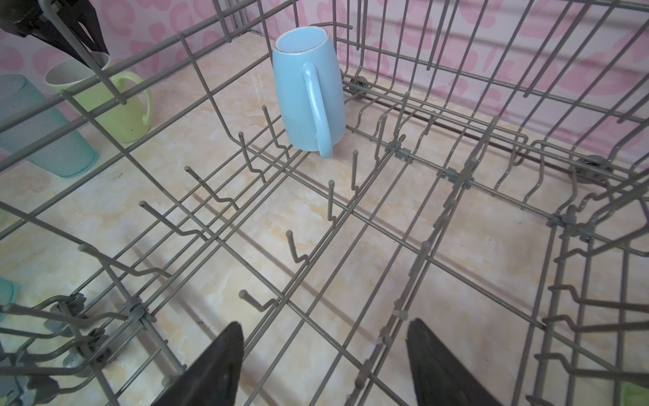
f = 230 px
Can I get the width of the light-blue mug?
Looks like 7.2 cm.

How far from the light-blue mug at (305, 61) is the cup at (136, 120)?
32.8 cm or so.

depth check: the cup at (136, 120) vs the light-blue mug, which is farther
That's the cup.

